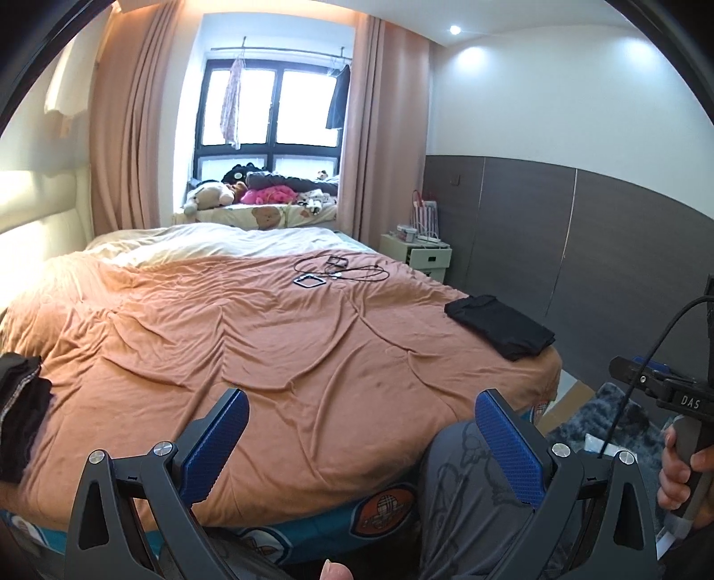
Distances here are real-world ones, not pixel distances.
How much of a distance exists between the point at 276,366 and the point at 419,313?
451 millimetres

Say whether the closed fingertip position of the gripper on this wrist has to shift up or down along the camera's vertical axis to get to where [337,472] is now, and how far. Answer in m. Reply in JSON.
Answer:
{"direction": "down", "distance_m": 0.178}

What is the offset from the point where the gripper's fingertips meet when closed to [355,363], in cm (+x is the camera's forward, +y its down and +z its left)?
(41.5, 7.7, 0.3)

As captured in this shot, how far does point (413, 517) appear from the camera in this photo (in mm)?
438

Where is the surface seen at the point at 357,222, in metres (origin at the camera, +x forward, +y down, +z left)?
(1.863, -0.586, 0.004)

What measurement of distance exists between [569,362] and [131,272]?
6.933 feet

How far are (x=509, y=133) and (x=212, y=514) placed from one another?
203.9 cm

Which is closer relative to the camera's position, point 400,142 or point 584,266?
point 584,266

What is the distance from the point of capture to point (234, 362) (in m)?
0.512

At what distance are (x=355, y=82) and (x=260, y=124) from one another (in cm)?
108.2

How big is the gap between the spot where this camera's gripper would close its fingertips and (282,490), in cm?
26.3

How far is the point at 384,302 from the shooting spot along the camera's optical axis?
83.6 centimetres

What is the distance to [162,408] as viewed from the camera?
0.356m

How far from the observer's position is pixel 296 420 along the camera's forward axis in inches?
15.25

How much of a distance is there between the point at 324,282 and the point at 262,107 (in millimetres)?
2163

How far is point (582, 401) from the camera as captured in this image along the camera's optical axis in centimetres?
94.4

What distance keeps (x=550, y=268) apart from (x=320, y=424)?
4.749 ft

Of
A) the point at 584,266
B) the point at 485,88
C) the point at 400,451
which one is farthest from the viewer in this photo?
the point at 485,88

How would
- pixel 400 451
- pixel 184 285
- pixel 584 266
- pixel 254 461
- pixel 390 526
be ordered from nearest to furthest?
pixel 254 461, pixel 400 451, pixel 390 526, pixel 184 285, pixel 584 266

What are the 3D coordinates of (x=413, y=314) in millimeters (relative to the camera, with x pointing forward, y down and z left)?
(787, 22, -161)

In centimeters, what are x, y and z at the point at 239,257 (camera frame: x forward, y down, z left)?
(108.2, -20.8, 49.6)

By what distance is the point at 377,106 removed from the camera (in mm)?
1517

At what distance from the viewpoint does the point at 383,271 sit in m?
1.008

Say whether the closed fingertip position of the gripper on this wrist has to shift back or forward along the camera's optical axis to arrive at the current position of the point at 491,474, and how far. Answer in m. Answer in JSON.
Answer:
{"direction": "forward", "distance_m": 0.118}

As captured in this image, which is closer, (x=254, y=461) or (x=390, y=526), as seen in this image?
(x=254, y=461)

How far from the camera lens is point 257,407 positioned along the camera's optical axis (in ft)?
1.348

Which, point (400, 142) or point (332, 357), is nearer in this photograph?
point (332, 357)
